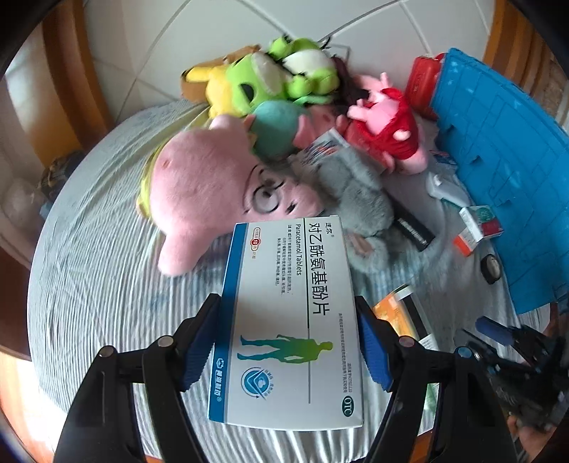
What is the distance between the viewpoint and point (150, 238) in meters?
0.295

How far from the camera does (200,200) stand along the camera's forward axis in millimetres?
221

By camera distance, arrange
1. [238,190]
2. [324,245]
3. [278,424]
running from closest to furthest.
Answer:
[278,424] → [324,245] → [238,190]

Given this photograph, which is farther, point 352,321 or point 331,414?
point 352,321

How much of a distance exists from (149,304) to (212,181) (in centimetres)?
18.3

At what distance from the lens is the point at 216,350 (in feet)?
0.305

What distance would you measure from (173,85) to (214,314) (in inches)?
31.79

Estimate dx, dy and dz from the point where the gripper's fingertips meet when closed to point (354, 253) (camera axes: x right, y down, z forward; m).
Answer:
(0.092, -0.019, 0.146)

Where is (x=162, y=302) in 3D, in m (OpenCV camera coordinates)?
(-0.160, 0.080, 0.248)

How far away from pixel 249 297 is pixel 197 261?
0.171 m

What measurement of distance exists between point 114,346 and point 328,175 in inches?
15.02

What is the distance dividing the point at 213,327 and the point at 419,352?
92mm

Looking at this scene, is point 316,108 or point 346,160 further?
point 316,108

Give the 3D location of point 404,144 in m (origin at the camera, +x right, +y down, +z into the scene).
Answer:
(0.196, -0.158, 0.294)

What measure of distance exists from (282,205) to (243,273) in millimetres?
144

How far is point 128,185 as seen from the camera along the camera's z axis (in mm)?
356

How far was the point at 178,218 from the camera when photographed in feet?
0.732

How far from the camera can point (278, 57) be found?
303 millimetres

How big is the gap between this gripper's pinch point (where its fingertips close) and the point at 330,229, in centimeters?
5.1

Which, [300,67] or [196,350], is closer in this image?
[196,350]

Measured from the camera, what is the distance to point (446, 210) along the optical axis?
1.133 feet

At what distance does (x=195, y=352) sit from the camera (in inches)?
2.95

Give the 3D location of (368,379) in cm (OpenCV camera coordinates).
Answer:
(9.9, 16.4, 20.8)

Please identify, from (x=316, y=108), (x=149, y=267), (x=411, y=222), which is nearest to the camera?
(x=149, y=267)

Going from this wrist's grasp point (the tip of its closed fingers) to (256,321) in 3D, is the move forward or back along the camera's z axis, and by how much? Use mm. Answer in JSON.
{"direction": "back", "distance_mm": 29}

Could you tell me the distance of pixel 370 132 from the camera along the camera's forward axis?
30.8 centimetres

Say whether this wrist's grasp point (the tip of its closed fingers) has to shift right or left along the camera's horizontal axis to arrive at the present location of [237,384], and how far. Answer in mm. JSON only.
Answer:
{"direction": "left", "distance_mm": 21}
